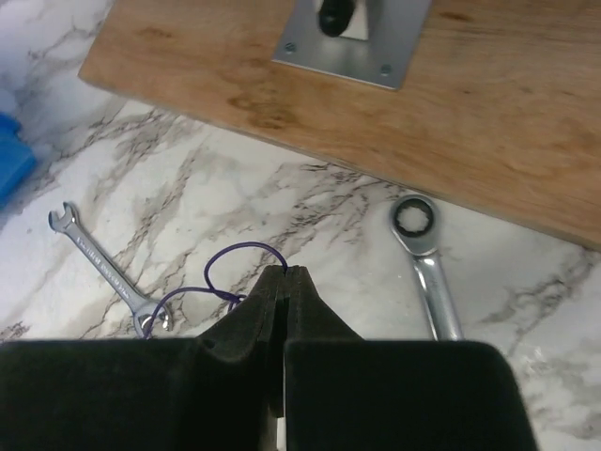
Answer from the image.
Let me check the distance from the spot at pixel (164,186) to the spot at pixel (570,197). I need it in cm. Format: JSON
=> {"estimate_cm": 28.3}
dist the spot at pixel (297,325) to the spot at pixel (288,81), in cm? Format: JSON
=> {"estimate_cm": 23.2}
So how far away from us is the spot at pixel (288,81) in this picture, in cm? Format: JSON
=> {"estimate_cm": 27.5}
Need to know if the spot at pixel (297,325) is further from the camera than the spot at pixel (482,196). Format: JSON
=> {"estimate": false}
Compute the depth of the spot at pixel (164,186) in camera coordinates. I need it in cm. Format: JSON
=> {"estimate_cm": 29.5}
